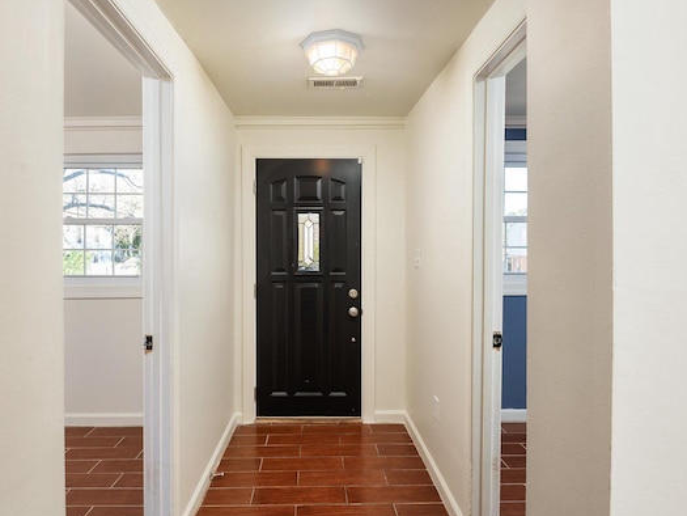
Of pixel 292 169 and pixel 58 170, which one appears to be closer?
pixel 58 170

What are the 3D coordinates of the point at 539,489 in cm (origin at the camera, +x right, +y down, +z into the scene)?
(50, 59, 117)

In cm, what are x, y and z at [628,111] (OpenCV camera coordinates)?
(55, -28, 90)

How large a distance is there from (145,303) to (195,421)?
2.43ft

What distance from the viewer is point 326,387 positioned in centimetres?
348

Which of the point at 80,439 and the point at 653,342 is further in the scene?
the point at 80,439

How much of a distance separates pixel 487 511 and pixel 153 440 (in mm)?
1505

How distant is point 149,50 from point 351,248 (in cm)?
212

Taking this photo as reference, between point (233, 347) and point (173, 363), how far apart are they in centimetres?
144

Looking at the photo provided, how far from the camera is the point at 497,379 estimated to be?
2.02 metres

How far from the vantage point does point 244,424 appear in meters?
3.37

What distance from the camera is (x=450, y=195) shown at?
7.64 feet

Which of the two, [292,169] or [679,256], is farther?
[292,169]

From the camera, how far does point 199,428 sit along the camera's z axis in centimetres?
232

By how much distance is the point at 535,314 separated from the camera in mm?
1196

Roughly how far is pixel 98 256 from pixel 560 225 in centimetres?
341

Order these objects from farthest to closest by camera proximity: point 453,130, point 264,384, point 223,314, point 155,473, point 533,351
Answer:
point 264,384 → point 223,314 → point 453,130 → point 155,473 → point 533,351

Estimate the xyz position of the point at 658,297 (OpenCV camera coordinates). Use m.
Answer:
(0.63, 0.08, 0.93)

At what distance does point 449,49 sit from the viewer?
7.31 feet

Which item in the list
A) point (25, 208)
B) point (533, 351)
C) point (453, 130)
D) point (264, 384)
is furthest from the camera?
point (264, 384)

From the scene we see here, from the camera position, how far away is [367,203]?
3473 mm

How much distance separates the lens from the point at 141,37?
155 centimetres

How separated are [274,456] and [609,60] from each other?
2.74 metres
